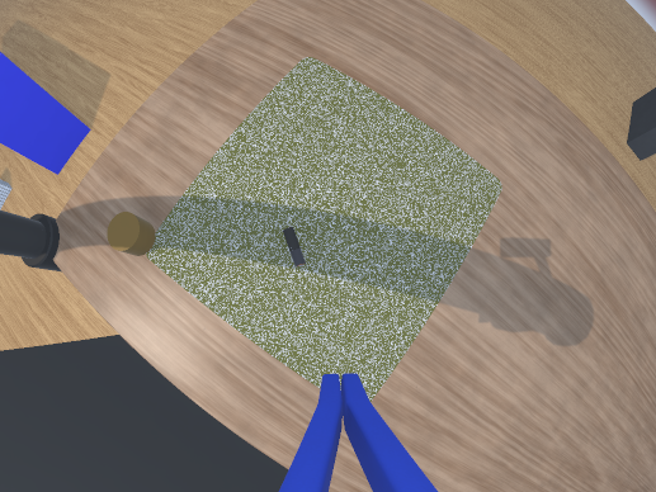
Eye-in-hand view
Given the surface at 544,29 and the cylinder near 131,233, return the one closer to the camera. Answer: The cylinder near 131,233.
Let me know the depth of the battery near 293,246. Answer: 420 mm.
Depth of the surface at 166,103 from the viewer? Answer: 463 mm.
